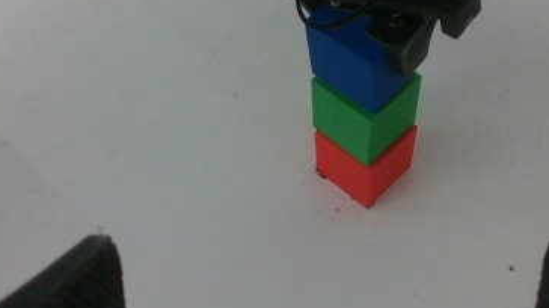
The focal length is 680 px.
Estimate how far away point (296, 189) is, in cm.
49.5
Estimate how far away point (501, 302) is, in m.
0.440
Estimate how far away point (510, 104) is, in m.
0.541
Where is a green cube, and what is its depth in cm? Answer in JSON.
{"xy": [361, 130], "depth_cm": 42.1}
